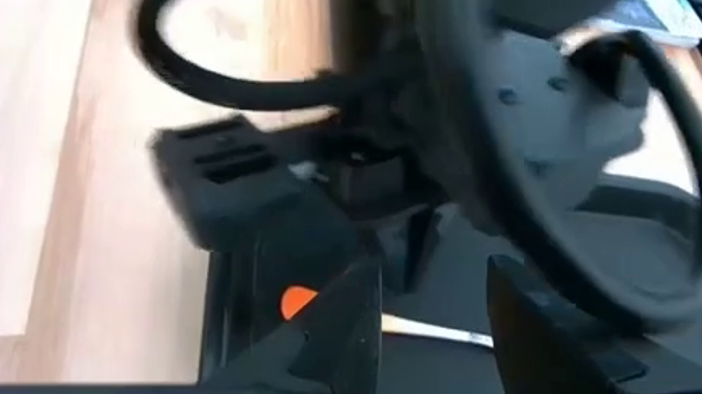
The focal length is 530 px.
Q1. What depth would a depth sensor at the camera report for the spot at pixel [324, 310]?
A1. 7.8 cm or so.

Q2. How far off is the spot at pixel [364, 359] from whoever took this picture?
A2. Roughly 7.9 cm.

Q3. does the spot at pixel [31, 28] sit further than 40 cm away from the lens
A3. No

Q4. Estimate depth: the spot at pixel [401, 391].
A4. Looks like 24.8 cm.

Q5. How much distance separates the camera from the spot at pixel [566, 94]?
A5. I'd say 13.0 cm.

Q6. quick q: the spot at pixel [353, 318] under 20 cm from the cam?
A6. Yes

